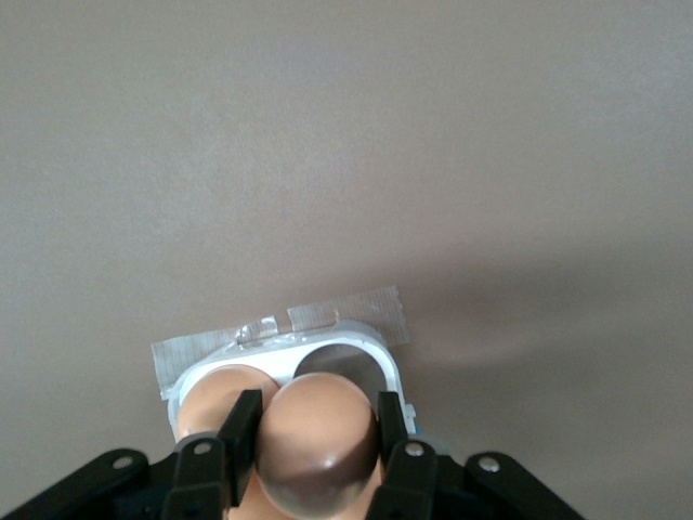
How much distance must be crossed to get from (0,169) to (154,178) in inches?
3.18

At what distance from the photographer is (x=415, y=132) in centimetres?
20.8

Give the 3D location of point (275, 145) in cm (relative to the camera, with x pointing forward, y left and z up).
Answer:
(21.0, 3.7, 5.8)

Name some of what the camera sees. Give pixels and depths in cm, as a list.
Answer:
- box [357, 347]: 18.5 cm
- smooth orange-brown egg [316, 433]: 13.8 cm

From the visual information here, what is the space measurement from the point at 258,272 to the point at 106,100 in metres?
0.116

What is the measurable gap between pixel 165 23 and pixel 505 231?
20.0cm

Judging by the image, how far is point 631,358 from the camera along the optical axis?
0.213 m

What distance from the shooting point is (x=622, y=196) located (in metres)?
0.207

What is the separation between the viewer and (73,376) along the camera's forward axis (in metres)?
0.221

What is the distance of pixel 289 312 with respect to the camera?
0.215 m

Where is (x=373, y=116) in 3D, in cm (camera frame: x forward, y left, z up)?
(20.8, -1.2, 7.2)

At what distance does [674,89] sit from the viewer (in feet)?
0.667

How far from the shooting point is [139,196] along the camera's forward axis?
8.41 inches

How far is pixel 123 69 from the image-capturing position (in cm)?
20.9

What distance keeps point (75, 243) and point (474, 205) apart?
0.206 metres
